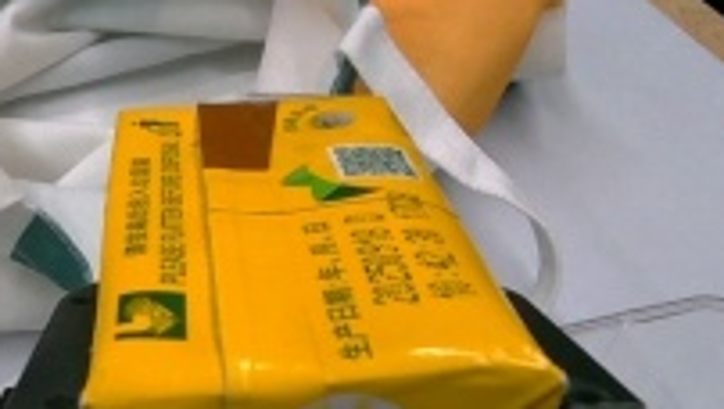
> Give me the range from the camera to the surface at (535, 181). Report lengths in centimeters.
35
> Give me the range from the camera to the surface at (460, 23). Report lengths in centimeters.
32
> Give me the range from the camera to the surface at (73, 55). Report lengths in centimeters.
35
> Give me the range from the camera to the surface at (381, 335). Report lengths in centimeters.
7
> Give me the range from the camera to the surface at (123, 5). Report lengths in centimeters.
35
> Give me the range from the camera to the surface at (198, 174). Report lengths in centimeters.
9
